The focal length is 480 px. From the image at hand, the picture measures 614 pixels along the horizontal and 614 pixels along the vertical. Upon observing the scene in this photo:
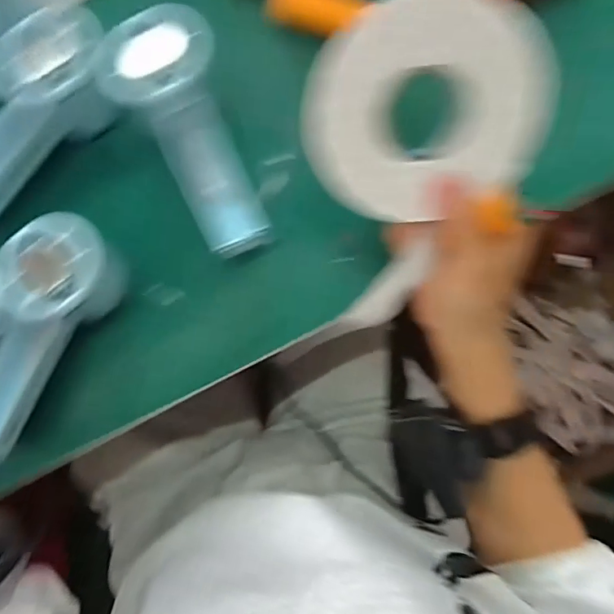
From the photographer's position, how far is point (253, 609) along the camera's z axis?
0.24m

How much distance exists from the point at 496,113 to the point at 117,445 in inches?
17.44

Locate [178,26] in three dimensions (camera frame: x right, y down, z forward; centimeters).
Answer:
(-7.9, -16.9, 28.4)

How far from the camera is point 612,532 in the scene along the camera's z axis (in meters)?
1.01

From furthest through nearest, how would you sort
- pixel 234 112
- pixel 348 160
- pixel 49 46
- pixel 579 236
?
pixel 579 236 → pixel 234 112 → pixel 49 46 → pixel 348 160

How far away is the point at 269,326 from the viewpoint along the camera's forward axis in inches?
14.37

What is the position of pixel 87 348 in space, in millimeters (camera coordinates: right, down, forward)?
(-153, 28, 322)

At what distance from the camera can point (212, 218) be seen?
29.5 cm

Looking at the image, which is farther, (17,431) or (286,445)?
(286,445)

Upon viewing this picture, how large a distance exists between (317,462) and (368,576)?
189 mm

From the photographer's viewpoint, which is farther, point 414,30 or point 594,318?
point 594,318

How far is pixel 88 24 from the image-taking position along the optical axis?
0.29m

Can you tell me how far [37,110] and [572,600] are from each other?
43.1 centimetres

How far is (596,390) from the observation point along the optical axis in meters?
0.79

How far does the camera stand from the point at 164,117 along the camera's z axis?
0.945 ft

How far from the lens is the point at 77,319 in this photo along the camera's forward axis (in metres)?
0.31

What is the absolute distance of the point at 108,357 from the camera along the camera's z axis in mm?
335

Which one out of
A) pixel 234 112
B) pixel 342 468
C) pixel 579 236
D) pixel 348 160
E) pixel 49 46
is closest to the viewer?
pixel 348 160

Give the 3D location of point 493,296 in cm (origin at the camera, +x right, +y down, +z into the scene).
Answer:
(10.1, -0.6, 27.5)

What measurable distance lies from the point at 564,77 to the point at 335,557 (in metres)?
0.64

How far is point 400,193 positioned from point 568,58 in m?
0.52

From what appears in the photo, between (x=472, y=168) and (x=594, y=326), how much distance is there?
68.7 cm

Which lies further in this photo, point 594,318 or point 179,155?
point 594,318
